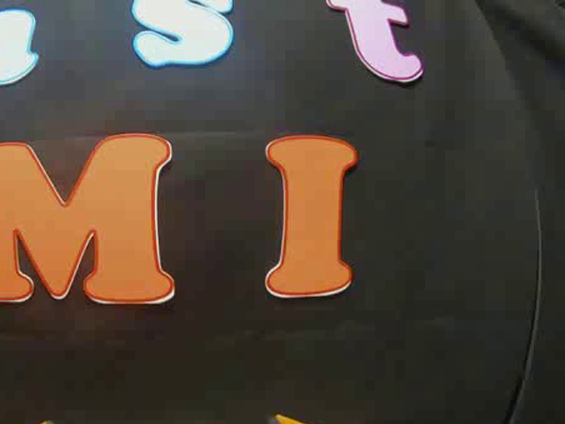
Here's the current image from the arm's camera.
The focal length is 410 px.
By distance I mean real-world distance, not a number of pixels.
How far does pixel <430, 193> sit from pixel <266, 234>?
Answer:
~31.8cm
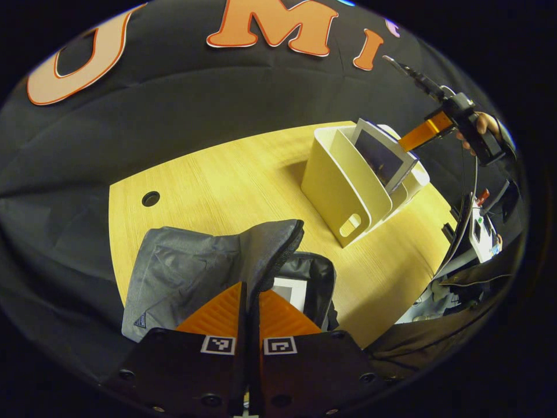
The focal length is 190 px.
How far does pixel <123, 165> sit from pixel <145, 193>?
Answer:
~14.0cm
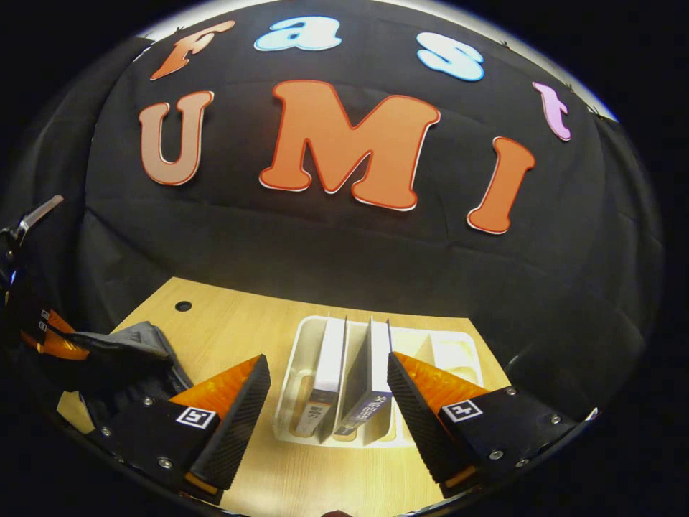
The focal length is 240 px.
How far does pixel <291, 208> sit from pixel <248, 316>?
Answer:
~35.9cm
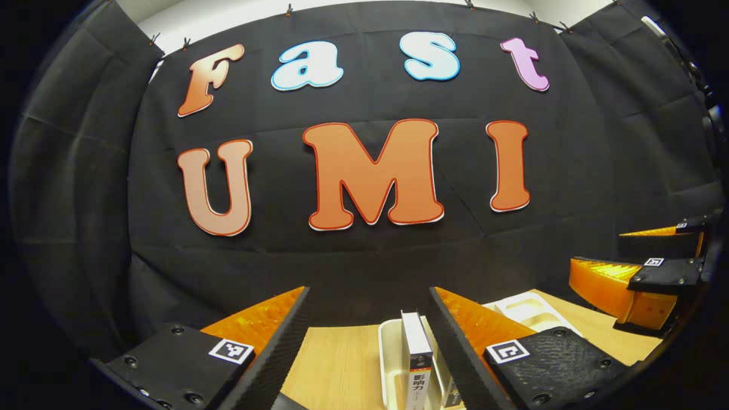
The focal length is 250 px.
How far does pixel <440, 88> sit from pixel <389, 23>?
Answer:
~36.0cm
